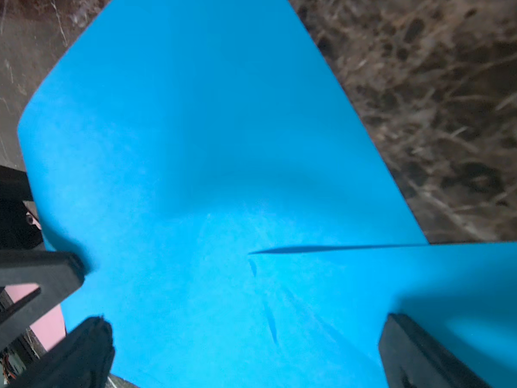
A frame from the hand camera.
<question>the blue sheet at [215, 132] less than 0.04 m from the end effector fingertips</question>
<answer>no</answer>
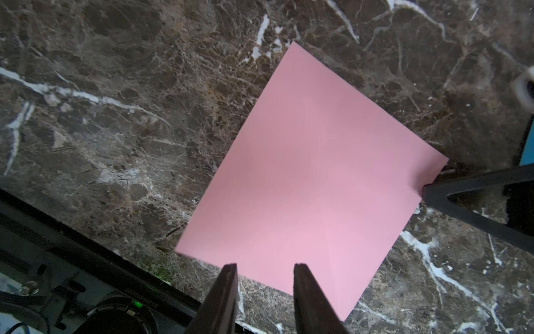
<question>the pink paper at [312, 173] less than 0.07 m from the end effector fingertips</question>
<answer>no</answer>
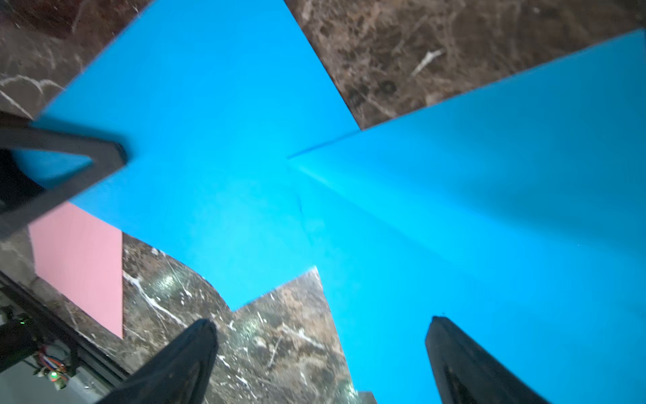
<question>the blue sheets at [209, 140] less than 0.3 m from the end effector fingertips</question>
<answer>yes</answer>
